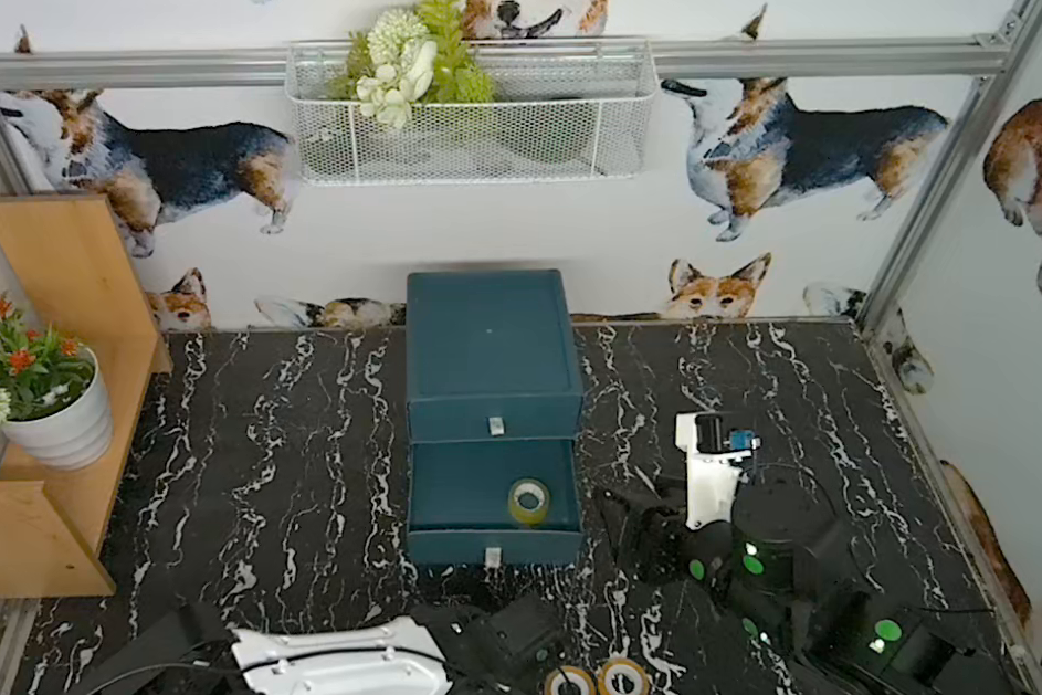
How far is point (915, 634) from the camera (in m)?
0.54
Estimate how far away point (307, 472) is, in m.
1.08
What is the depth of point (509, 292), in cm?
96.3
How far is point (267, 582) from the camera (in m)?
0.98
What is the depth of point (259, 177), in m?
1.07
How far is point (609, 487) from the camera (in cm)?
71.3
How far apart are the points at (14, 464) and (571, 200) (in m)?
0.78
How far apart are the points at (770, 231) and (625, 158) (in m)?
0.32
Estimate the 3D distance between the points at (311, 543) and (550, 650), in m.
0.40
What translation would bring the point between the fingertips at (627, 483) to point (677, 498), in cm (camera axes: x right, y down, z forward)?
2.0, 0.3, -9.4
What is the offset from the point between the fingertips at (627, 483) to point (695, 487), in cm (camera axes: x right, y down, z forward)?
3.3, -0.7, -10.0
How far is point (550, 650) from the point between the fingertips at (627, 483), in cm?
16.4
